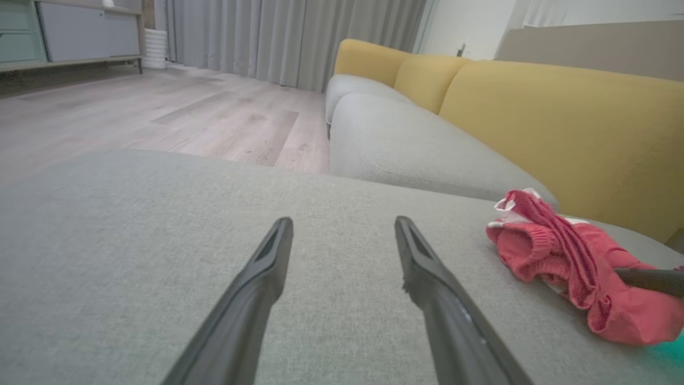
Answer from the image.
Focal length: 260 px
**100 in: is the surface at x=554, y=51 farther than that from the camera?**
no

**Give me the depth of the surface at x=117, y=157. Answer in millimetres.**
Roughly 328 mm.

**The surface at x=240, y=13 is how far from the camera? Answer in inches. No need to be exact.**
It's roughly 118 in from the lens.

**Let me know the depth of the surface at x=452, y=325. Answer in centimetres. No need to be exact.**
Its depth is about 6 cm.

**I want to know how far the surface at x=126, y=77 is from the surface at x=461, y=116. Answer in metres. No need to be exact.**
Around 2.62 m, point to point.

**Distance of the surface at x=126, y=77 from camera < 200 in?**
yes

